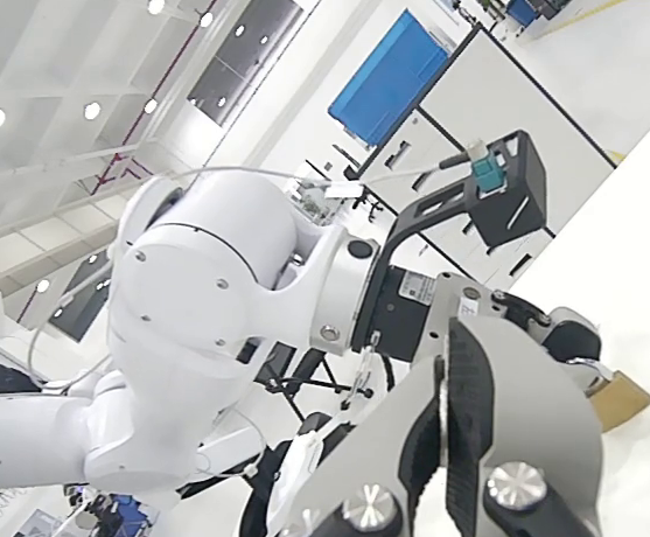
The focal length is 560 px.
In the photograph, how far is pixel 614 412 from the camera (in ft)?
1.13

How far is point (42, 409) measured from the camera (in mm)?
560

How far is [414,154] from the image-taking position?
221.5 cm

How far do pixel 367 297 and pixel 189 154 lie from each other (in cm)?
817.8

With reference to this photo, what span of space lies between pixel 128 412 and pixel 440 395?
426 millimetres

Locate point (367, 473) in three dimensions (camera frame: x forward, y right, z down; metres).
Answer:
(0.103, 0.008, 0.038)

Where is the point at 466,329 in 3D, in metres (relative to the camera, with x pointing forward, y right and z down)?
(0.125, 0.033, 0.013)

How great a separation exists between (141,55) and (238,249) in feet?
26.03

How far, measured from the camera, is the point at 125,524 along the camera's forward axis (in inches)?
215.28

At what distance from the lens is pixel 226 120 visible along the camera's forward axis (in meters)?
7.79

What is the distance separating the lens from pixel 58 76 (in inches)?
273.82

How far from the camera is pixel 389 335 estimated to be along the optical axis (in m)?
0.38

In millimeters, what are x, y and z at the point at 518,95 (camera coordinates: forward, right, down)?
(2028, 704, -635)

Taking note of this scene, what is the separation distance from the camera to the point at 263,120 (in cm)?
750.5

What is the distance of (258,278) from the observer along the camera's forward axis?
1.308ft
